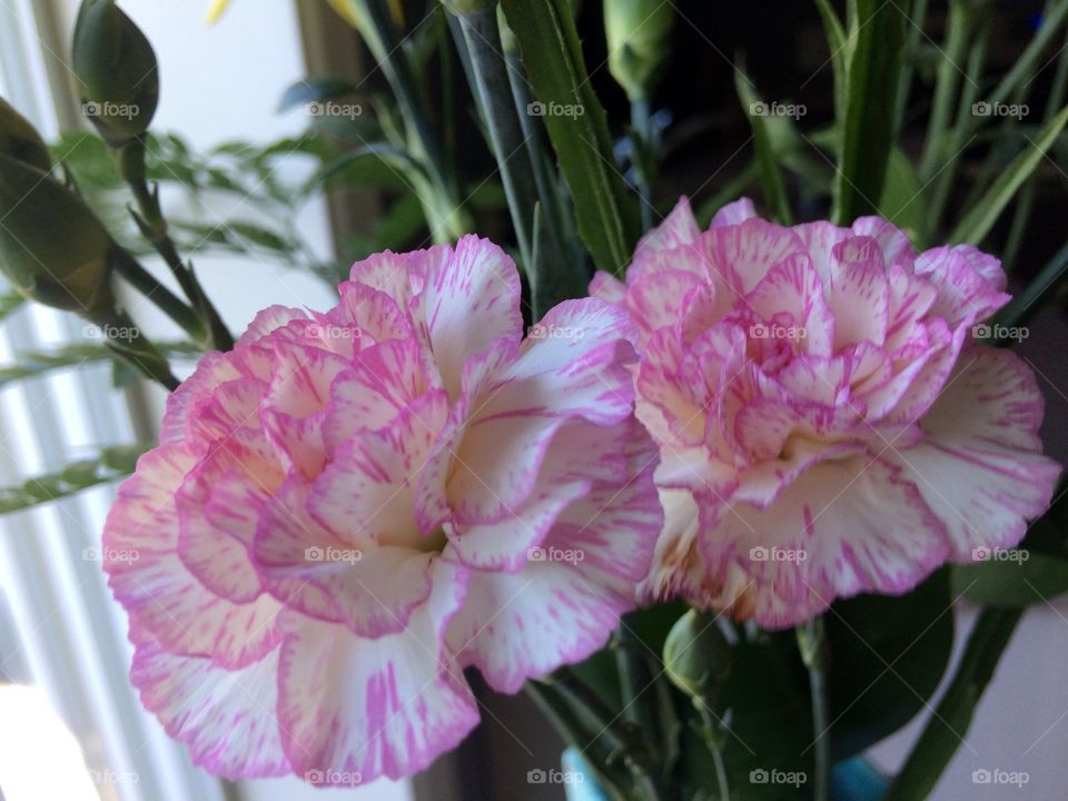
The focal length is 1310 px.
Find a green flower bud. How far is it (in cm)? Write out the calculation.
Position in the image: (698, 655)
Edge pixels: (691, 610), (704, 700)
Span in the image = sqrt((704 - 691)**2 + (700 - 610)**2) = 91 px
True span ~ 1.2 cm
Depth = focal length * true span / span in the image = 1310 * 1.2 / 91 = 17.3 cm
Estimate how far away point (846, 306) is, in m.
0.161
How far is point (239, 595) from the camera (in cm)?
14.3
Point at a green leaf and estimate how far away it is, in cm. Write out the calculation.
Position in the image: (887, 660)
Edge pixels: (836, 760), (940, 571)
Span in the image = sqrt((940 - 836)**2 + (760 - 571)**2) = 216 px
True span ~ 3.4 cm
Depth = focal length * true span / span in the image = 1310 * 3.4 / 216 = 20.6 cm
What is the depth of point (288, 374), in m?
0.150
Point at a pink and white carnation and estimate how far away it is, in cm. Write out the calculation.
Position in the image: (381, 517)
Edge pixels: (149, 709), (625, 317)
Span in the image = sqrt((625 - 149)**2 + (709 - 317)**2) = 617 px
True span ~ 6.8 cm
Depth = focal length * true span / span in the image = 1310 * 6.8 / 617 = 14.4 cm
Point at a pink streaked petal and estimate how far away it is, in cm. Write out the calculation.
Position in the image: (831, 539)
Edge pixels: (711, 565), (936, 516)
Span in the image = sqrt((936 - 711)**2 + (565 - 516)**2) = 230 px
True span ~ 2.6 cm
Depth = focal length * true span / span in the image = 1310 * 2.6 / 230 = 14.8 cm
